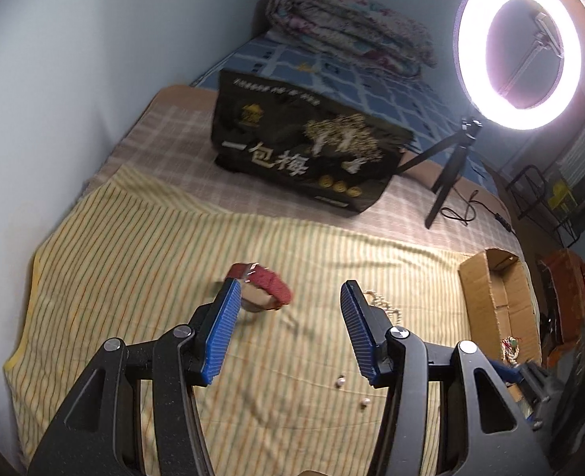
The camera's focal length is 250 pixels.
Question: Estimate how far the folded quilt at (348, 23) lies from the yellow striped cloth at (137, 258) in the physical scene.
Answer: Looks like 104 cm.

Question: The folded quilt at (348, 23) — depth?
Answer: 67 cm from the camera.

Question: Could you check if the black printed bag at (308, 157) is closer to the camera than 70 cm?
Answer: yes

